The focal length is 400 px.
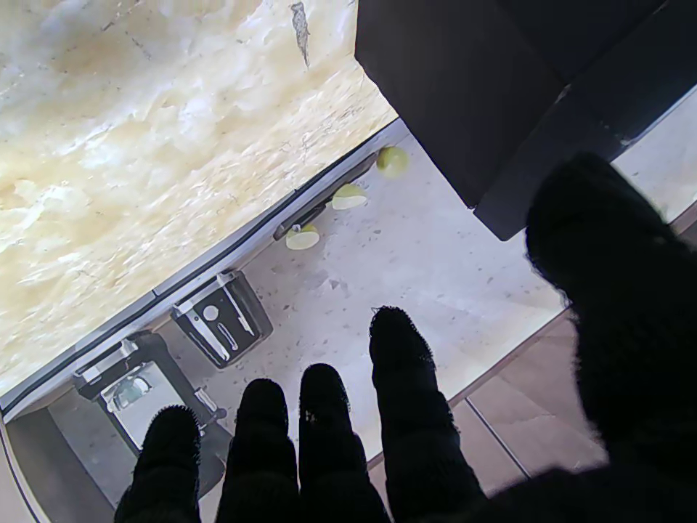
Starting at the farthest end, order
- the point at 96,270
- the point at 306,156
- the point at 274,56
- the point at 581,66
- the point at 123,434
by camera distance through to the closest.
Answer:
1. the point at 123,434
2. the point at 306,156
3. the point at 96,270
4. the point at 274,56
5. the point at 581,66

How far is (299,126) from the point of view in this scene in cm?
35.0

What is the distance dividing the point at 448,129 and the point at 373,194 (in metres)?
0.311

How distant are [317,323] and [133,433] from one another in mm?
270

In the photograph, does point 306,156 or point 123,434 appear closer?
point 306,156

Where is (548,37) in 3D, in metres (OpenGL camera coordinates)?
(0.075, 0.084, -0.146)

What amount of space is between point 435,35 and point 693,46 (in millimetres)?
108

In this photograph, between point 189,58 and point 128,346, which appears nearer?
point 189,58

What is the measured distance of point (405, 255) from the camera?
51.9 centimetres

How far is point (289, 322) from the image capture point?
0.538 metres

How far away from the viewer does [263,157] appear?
0.363 metres

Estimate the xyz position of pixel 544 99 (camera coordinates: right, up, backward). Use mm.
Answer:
(80, 66, -160)

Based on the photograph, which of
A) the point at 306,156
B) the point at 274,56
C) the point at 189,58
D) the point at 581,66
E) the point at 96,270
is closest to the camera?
the point at 581,66

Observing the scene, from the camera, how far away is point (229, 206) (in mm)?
416

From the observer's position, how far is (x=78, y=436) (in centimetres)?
51.9

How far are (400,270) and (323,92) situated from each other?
0.260 meters

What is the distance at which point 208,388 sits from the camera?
0.539m

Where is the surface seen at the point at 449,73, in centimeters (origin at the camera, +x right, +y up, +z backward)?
(5.4, 9.9, -20.7)

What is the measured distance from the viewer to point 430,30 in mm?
199

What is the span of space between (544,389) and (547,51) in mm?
411

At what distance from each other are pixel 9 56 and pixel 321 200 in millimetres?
418

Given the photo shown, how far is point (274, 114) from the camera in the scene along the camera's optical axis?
305 mm

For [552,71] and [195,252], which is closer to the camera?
[552,71]
